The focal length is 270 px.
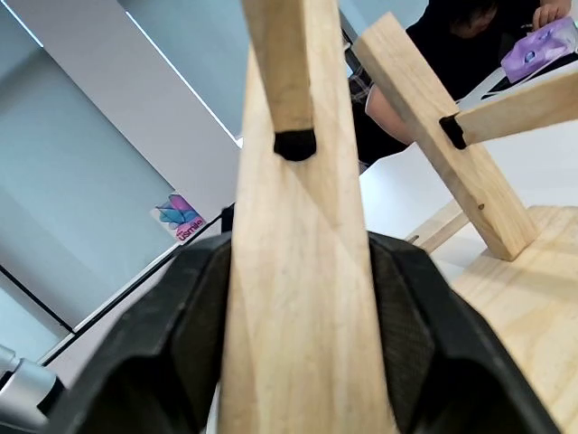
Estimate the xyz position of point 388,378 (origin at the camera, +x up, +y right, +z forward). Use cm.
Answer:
(-3.6, 2.3, 6.7)

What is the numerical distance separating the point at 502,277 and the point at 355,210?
0.654 ft

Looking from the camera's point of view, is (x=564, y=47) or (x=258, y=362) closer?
(x=258, y=362)

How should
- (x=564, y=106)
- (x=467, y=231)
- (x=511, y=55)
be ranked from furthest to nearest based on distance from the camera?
(x=511, y=55) > (x=467, y=231) > (x=564, y=106)

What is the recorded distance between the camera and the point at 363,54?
0.223m

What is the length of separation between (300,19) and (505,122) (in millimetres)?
170

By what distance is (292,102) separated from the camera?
75 millimetres

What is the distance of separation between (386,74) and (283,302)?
0.702 ft

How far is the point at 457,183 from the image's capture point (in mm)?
218

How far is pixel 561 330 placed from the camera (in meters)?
0.156

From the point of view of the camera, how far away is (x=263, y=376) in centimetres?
6.7

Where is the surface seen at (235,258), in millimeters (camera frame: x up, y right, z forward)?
(-8, -17, 79)

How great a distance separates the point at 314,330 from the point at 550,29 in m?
0.845

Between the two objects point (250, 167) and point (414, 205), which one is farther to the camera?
point (414, 205)

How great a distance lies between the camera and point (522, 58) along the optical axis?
0.602 m

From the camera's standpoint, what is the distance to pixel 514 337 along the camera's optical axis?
17.1 centimetres

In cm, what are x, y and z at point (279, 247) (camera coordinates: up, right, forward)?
(-0.5, -0.4, 7.9)

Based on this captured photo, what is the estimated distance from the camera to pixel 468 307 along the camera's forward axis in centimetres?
5.8

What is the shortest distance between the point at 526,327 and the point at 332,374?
17.3cm

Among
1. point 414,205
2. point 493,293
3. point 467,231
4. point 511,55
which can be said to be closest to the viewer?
point 493,293

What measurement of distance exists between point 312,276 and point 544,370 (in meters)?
0.162

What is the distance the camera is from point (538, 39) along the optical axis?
56.9 cm

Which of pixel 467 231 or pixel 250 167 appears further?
pixel 467 231
